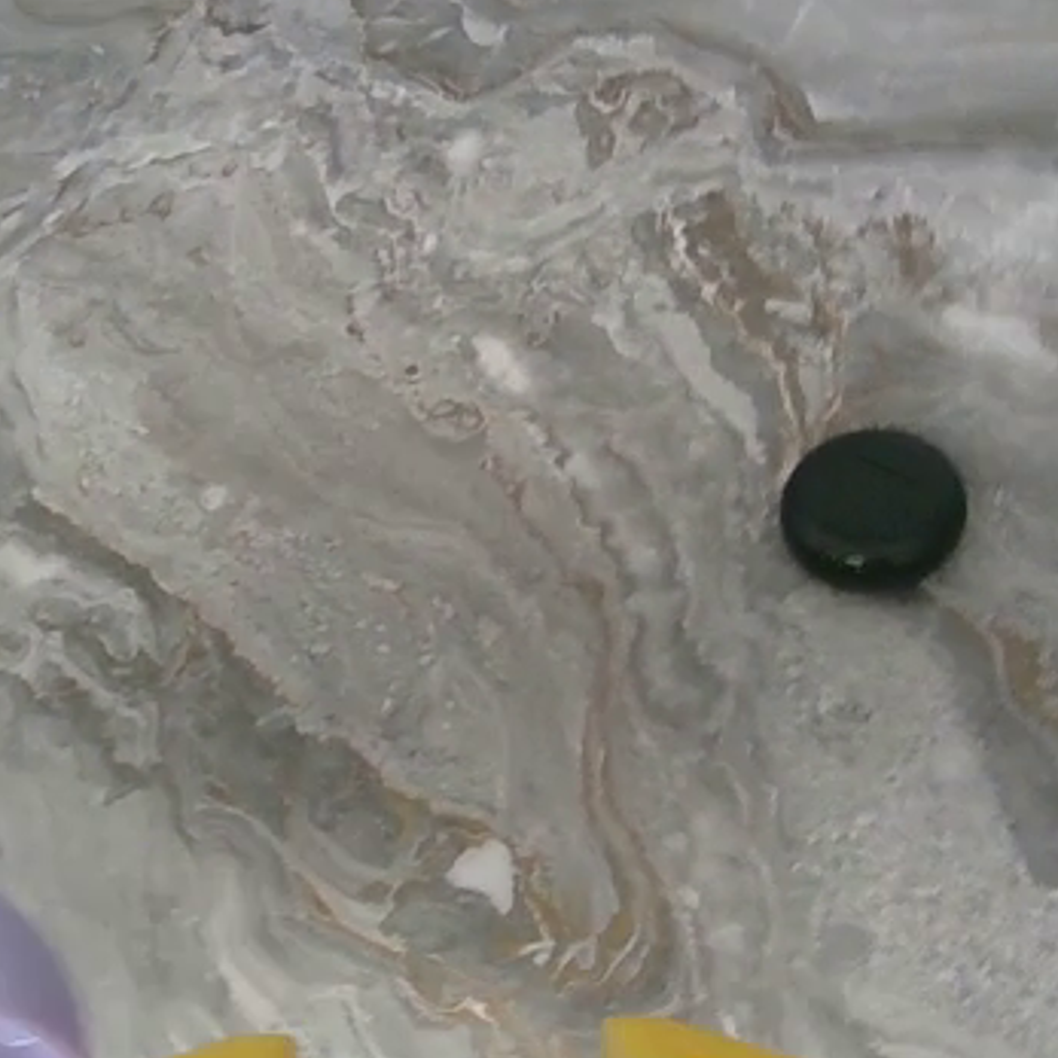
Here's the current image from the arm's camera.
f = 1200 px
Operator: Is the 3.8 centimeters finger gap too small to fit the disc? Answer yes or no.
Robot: yes
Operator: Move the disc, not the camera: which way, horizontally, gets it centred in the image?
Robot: left
